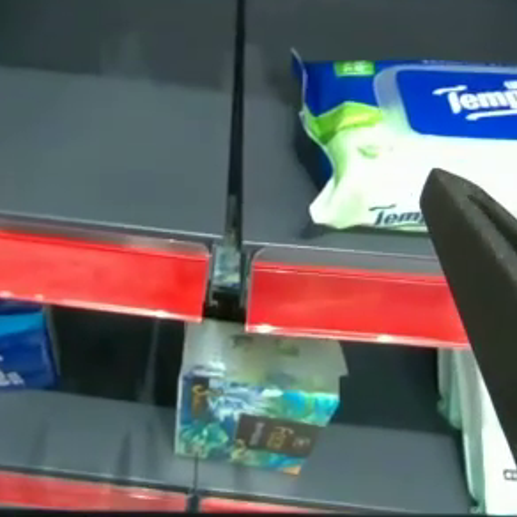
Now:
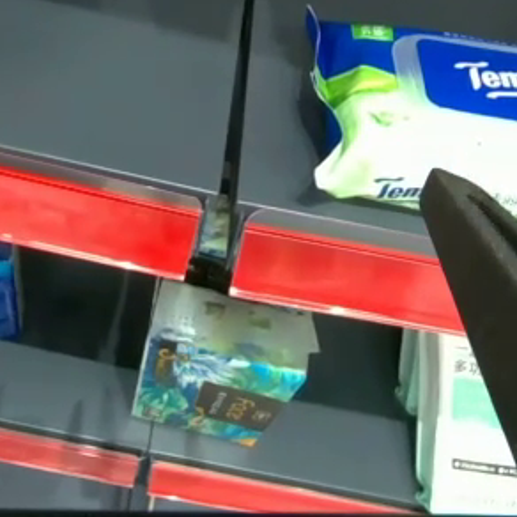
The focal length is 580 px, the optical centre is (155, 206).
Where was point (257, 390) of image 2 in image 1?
[293, 417]
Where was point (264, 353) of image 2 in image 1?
[295, 380]
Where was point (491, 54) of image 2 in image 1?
[468, 76]
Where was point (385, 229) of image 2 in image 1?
[385, 254]
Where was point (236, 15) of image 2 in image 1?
[227, 63]
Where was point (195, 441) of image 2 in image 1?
[244, 475]
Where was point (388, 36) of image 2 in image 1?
[369, 70]
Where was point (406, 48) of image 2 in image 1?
[386, 81]
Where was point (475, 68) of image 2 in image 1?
[454, 92]
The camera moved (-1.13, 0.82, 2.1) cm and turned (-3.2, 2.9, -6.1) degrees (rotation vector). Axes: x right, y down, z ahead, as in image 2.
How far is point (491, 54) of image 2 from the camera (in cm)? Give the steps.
Same point in image 1: (468, 76)
Lens distortion: small
With the camera's turn undone = (468, 76) rotated by (3.2, -2.9, 6.1) degrees = (448, 78)
Shift in x = 448 - 491 = -43 px
Pixels from centre = 448 - 155 = 293 px
Depth = (focal length · move right - pixels from centre · move ahead) / shift = (580 · (-1.13) - 293 · 2.1) / (-43) = (-655.4 - 615.3) / (-43) = -1270.7 / (-43) = 29.6 cm
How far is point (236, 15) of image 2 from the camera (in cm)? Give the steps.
Same point in image 1: (227, 63)
Lens distortion: small
With the camera's turn undone = (227, 63) rotated by (3.2, -2.9, 6.1) degrees = (215, 36)
Shift in x = 215 - 236 = -21 px
Pixels from centre = 215 - 155 = 60 px
Depth = (focal length · move right - pixels from centre · move ahead) / shift = (580 · (-1.13) - 60 · 2.1) / (-21) = (-655.4 - 126) / (-21) = -781.4 / (-21) = 37.2 cm
